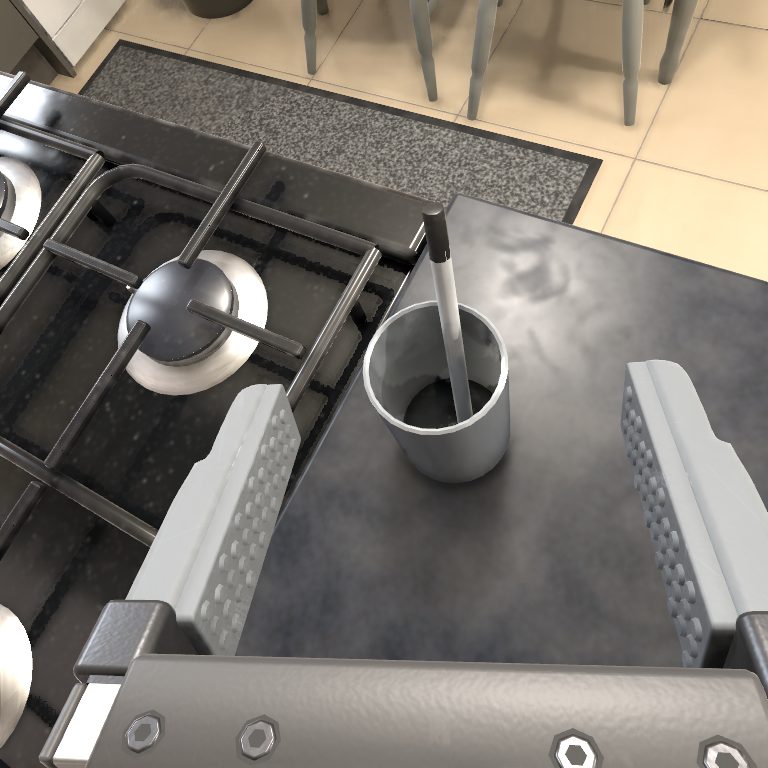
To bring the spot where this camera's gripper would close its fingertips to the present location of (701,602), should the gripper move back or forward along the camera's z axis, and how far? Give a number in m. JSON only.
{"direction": "back", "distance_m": 0.050}

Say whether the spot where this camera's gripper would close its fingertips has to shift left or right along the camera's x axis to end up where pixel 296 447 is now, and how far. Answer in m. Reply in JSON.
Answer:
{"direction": "left", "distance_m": 0.033}

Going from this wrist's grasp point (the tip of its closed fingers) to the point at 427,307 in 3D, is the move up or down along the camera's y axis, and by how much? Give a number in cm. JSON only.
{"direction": "up", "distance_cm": 3.7}

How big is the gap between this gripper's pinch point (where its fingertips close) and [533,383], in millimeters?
216

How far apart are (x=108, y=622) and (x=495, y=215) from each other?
340mm

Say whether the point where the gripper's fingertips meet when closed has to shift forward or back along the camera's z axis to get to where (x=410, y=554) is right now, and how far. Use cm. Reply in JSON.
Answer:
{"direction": "forward", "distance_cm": 18.6}

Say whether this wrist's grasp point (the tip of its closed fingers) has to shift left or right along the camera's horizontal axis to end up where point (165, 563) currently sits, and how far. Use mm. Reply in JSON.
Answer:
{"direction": "left", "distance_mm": 48}

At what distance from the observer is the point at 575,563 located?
298 millimetres

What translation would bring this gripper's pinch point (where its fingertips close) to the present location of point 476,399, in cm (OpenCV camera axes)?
(3.6, 0.4, 20.2)

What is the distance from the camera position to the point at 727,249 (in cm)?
130.4

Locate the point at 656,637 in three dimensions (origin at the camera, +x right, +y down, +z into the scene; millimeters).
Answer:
(124, 116, 280)

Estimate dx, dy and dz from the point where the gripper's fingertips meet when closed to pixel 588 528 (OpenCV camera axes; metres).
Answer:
(0.087, 0.067, 0.173)

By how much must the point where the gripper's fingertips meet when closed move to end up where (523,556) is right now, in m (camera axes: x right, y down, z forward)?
(0.055, 0.081, 0.175)

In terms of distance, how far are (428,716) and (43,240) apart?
1.556 ft

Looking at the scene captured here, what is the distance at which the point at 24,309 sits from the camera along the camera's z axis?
1.509 feet

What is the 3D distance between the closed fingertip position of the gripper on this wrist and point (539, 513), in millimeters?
201

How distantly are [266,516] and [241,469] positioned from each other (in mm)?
11

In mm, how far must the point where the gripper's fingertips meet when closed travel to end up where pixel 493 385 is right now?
191

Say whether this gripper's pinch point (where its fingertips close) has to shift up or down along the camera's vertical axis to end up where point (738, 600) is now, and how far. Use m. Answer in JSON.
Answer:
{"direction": "down", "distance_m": 0.023}

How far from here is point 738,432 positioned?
305 mm
